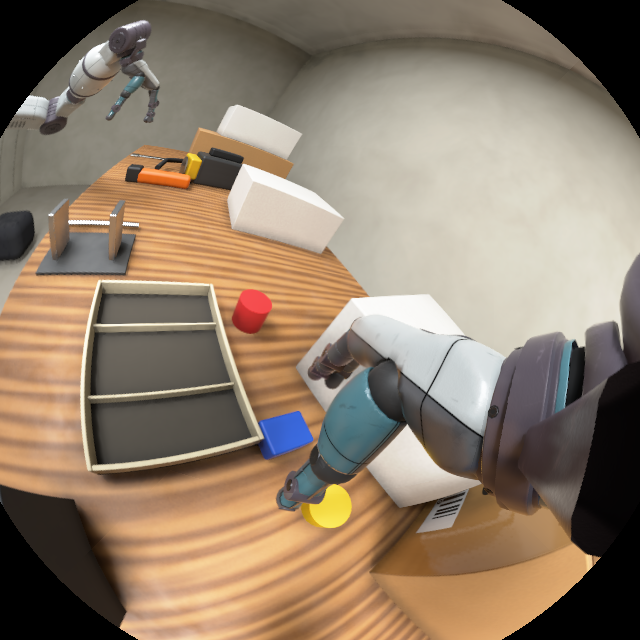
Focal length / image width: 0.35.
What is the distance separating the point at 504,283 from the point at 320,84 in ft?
8.09

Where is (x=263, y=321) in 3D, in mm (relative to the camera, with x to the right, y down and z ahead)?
(-93, 2, 357)

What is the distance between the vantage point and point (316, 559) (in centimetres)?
15.0

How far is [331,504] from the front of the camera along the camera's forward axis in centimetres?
20.0

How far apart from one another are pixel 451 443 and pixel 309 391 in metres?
0.30

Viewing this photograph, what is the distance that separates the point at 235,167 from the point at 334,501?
109.1 cm

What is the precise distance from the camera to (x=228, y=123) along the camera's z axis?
0.70 meters

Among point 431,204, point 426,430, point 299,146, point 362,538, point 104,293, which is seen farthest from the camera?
point 299,146

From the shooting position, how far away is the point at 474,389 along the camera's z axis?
0.06 meters

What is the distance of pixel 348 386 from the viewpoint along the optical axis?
0.334 ft

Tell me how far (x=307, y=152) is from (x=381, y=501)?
2.07m

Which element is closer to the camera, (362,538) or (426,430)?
(426,430)

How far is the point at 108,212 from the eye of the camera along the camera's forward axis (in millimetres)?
329

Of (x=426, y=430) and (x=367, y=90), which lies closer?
(x=426, y=430)

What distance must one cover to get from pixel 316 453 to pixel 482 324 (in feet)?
2.87

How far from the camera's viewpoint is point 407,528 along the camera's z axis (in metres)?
0.22

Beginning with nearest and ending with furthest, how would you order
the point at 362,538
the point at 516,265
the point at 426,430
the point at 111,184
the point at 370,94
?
1. the point at 426,430
2. the point at 362,538
3. the point at 111,184
4. the point at 516,265
5. the point at 370,94

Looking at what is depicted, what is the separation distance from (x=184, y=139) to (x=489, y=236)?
3.40 m

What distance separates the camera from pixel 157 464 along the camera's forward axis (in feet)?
0.44

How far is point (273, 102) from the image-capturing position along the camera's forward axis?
1953 millimetres

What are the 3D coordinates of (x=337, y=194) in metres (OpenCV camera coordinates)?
(0.111, -0.794, 1.247)

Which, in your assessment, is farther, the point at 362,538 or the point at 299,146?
the point at 299,146

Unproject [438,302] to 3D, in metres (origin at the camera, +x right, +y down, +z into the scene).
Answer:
(0.501, -0.074, 0.844)
